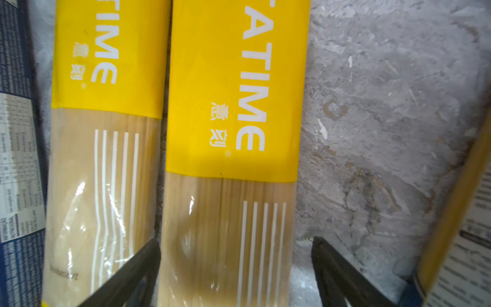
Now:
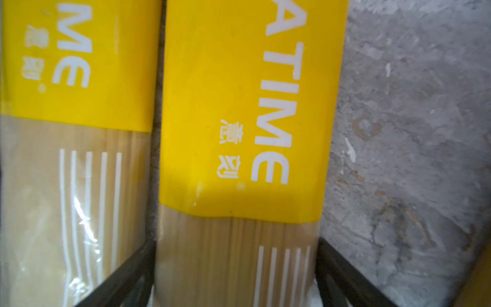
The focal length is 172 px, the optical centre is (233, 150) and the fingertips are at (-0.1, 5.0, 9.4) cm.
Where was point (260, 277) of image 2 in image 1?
[245, 226]
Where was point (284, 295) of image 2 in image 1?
[265, 241]
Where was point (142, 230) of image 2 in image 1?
[153, 198]
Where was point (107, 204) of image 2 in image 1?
[128, 172]
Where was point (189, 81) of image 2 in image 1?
[188, 76]
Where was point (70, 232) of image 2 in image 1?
[100, 193]
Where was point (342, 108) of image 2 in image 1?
[313, 94]
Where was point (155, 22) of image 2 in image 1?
[164, 35]
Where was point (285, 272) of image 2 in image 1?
[265, 222]
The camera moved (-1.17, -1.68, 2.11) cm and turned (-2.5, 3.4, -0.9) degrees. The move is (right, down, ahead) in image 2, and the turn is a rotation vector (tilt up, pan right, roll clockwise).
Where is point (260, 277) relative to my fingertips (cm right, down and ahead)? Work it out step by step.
Same point in image 1: (245, 226)
Lens distortion: small
Without the rotation = (245, 226) rotated by (2.5, -3.4, 0.9) degrees = (234, 217)
Shift in y = 217 - 277 = -60 px
Pixels from centre = 217 - 150 = 67 px
Depth = (focal length * move down - pixels from centre * move ahead) / shift = (172 * (-1.68) - 67 * 2.11) / (-60) = (-288.96 - 141.37) / (-60) = -430.33 / (-60) = 7.2 cm
Right of the camera ≈ 1.1 cm
Down from the camera ≈ 5.0 cm
From the fingertips = (right, down, depth) - fingertips = (1.1, 5.0, 7.2) - (-0.1, 5.0, 9.4) = (1.2, 0.0, -2.2) cm
Is that point where the fingertips would close? maybe
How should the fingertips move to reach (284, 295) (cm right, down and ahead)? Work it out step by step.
Same point in image 1: (265, 241)
Lens distortion: small
Without the rotation = (265, 241) rotated by (2.5, -3.4, 0.9) degrees = (253, 231)
Shift in y = 231 - 295 = -64 px
Pixels from centre = 231 - 150 = 81 px
Depth = (focal length * move down - pixels from centre * move ahead) / shift = (172 * (-1.68) - 81 * 2.11) / (-64) = (-288.96 - 170.91) / (-64) = -459.87 / (-64) = 7.2 cm
Right of the camera ≈ 2.2 cm
Down from the camera ≈ 5.7 cm
From the fingertips = (right, down, depth) - fingertips = (2.2, 5.7, 7.2) - (-0.1, 5.0, 9.4) = (2.3, 0.7, -2.2) cm
Is that point where the fingertips would close? maybe
